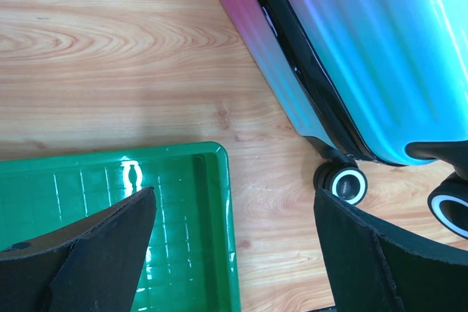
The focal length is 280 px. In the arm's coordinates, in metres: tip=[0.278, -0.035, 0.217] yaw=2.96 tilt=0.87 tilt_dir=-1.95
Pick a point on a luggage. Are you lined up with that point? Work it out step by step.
Luggage: pixel (383, 68)
Going straight down, the gripper lands at: (196, 165)
Gap right in the image ≈ 0.108 m
Gap up in the image ≈ 0.078 m
Image right, in the arm's axes = (cos(yaw), sin(yaw)) = (cos(2.96), sin(2.96)) = (-0.984, 0.181)
Image up, in the arm's axes = (-sin(yaw), cos(yaw)) = (-0.181, -0.984)
Move = gap right × image right + gap up × image up = 0.108 × (-0.984, 0.181) + 0.078 × (-0.181, -0.984) = (-0.120, -0.057) m
New position = tip + move = (0.278, -0.035) + (-0.120, -0.057) = (0.158, -0.092) m
Distance to move = √((-0.120)² + (-0.057)²) = 0.133 m
Lined up (within 0.02 m)? 0.133 ≥ 0.02, so no
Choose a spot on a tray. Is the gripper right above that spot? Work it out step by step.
Tray: pixel (46, 192)
Going straight down, the gripper lands at: (196, 165)
Gap right in the image ≈ -0.167 m
Gap up in the image ≈ -0.030 m
Image right, in the arm's axes = (cos(yaw), sin(yaw)) = (cos(2.96), sin(2.96)) = (-0.984, 0.181)
Image up, in the arm's axes = (-sin(yaw), cos(yaw)) = (-0.181, -0.984)
Move = gap right × image right + gap up × image up = -0.167 × (-0.984, 0.181) + (-0.030) × (-0.181, -0.984) = (0.170, -0.001) m
New position = tip + move = (0.278, -0.035) + (0.170, -0.001) = (0.448, -0.036) m
Distance to move = √(0.170² + (-0.001)²) = 0.170 m
Lined up (within 0.02 m)? 0.170 ≥ 0.02, so no
